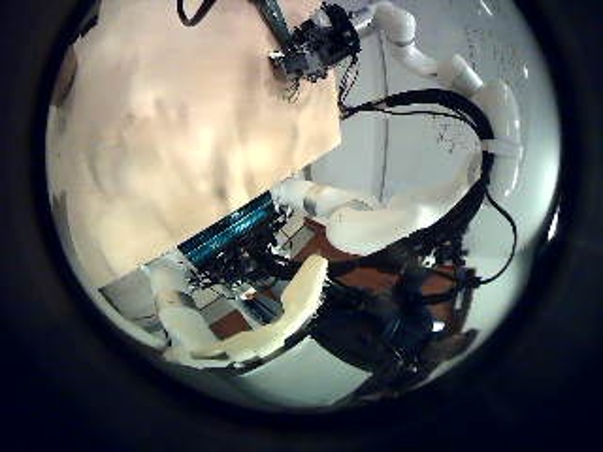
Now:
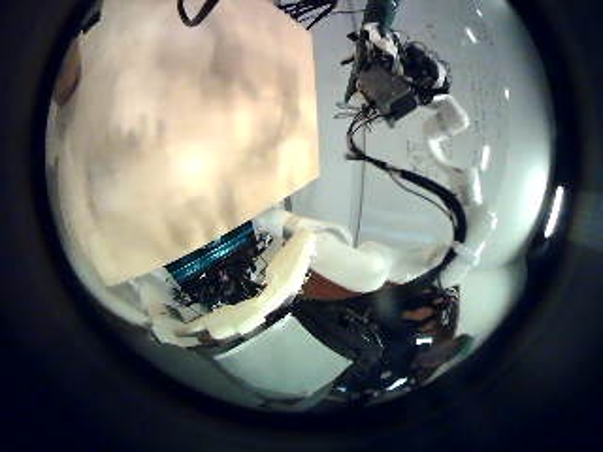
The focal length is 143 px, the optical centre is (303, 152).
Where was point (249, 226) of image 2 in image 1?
[268, 198]
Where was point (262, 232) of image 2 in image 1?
[282, 204]
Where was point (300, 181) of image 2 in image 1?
[320, 149]
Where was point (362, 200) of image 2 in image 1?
[385, 171]
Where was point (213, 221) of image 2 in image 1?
[228, 192]
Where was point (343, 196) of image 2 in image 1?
[365, 167]
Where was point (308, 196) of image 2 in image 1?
[329, 168]
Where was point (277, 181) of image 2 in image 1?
[295, 150]
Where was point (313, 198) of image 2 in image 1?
[334, 169]
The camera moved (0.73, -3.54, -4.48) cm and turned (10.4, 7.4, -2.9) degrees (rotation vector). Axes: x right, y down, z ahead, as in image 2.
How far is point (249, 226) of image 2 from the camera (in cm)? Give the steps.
Same point in image 1: (268, 198)
Lens distortion: too large to triangulate
Depth by eye ≈ 44.8 cm
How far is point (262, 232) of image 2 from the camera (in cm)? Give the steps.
Same point in image 1: (282, 204)
Lens distortion: too large to triangulate
Depth by eye ≈ 47.0 cm
